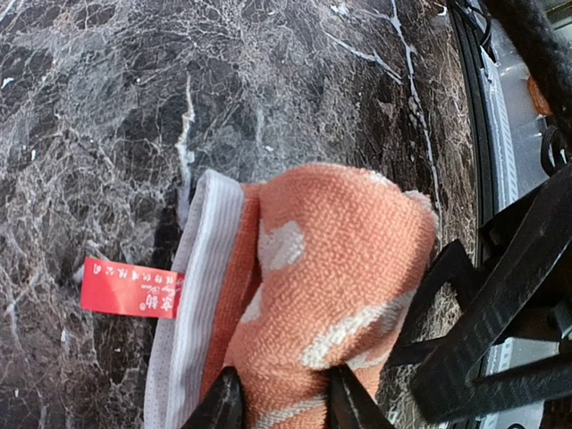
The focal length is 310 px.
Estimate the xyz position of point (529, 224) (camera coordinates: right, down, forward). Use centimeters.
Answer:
(6.7, 0.2, 6.3)

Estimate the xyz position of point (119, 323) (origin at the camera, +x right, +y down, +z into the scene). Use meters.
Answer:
(-0.055, 0.037, 0.093)

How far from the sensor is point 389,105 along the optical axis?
0.18 meters

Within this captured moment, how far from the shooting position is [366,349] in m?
0.08

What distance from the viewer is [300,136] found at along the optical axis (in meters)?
0.14

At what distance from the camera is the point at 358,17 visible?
7.30 inches

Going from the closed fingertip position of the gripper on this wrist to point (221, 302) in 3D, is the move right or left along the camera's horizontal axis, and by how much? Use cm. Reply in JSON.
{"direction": "left", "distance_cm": 2.2}

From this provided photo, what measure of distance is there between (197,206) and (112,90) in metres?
0.06

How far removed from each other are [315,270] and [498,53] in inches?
22.48

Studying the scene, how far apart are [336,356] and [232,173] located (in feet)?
0.26

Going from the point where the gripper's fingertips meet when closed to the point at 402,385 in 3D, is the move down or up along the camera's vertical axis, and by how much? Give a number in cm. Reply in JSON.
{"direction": "down", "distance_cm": 5.0}

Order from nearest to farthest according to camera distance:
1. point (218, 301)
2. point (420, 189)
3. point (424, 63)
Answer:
point (218, 301), point (420, 189), point (424, 63)

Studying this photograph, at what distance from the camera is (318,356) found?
0.07 metres

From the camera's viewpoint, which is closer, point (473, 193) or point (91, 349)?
point (91, 349)

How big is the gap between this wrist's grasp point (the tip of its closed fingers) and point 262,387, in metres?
0.02

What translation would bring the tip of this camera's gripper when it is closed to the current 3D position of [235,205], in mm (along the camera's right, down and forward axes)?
(-17, -58, 11)

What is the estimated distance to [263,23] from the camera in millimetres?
141

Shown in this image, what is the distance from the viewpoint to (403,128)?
0.19 m

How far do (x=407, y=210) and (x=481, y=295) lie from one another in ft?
0.10

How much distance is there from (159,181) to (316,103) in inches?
3.52

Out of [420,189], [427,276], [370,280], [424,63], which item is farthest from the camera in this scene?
[424,63]

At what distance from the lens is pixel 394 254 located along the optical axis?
0.07 metres

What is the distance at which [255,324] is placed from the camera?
78 mm

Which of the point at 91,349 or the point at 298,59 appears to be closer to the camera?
the point at 91,349

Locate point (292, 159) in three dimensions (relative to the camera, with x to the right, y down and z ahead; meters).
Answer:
(0.006, -0.026, 0.138)

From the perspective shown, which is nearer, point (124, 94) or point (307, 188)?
point (307, 188)
